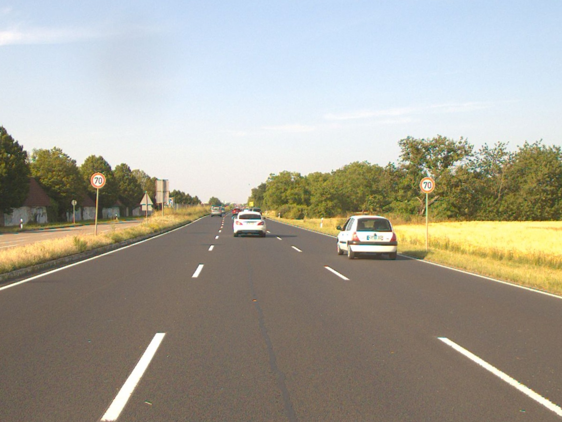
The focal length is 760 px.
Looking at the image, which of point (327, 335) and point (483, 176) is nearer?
point (327, 335)

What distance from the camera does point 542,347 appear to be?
889cm

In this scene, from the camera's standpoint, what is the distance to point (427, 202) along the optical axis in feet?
249

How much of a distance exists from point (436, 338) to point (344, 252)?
57.3 ft

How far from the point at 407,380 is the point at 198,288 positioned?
8468mm

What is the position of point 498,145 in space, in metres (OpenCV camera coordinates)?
(21.16, -6.08, 74.29)

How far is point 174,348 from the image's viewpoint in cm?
851

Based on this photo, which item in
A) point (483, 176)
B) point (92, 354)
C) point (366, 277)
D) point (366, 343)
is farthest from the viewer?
point (483, 176)

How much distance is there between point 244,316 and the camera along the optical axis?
439 inches

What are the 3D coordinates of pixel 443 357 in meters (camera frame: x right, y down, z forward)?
(1.74, 1.49, 8.18)

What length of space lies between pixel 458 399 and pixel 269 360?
212 centimetres

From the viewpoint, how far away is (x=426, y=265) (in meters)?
22.2

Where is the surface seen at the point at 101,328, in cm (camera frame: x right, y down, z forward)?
(-232, 145, 972)

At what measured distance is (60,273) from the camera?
17.8 m

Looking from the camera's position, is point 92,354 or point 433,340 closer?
point 92,354

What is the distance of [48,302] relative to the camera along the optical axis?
12.4 m

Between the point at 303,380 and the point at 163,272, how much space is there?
1211 centimetres

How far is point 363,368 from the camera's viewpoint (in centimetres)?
754

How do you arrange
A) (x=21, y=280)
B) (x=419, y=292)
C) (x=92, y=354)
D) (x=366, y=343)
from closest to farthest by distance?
(x=92, y=354)
(x=366, y=343)
(x=419, y=292)
(x=21, y=280)

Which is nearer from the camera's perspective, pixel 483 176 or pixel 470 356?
pixel 470 356

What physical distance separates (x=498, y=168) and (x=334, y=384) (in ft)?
231

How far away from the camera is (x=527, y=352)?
8.63 m

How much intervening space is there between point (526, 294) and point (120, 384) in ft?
33.4
